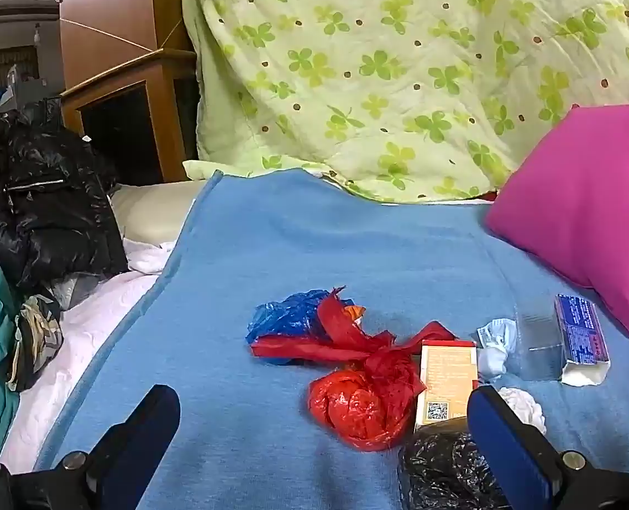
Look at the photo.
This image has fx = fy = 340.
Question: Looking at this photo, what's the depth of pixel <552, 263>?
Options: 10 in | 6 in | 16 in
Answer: 16 in

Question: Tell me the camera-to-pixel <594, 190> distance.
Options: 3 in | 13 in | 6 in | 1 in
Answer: 13 in

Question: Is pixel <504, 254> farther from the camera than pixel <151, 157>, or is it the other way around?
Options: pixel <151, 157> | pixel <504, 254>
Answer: pixel <151, 157>

